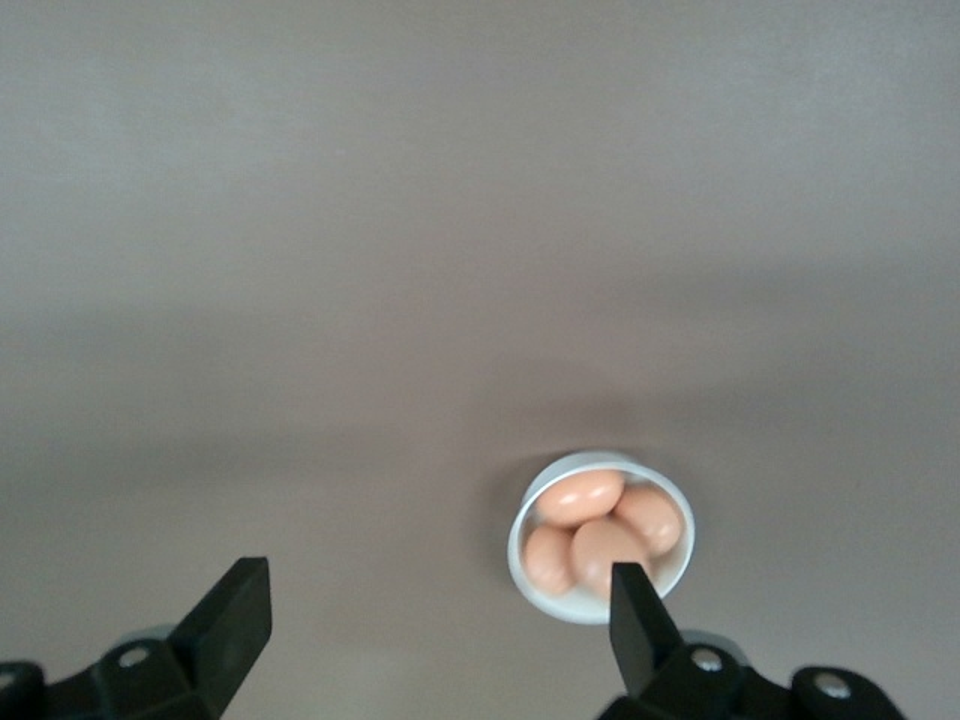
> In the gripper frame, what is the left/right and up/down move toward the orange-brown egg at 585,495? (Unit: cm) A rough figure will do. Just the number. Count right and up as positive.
[8, -5]
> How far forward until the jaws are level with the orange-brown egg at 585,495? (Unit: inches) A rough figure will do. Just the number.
8
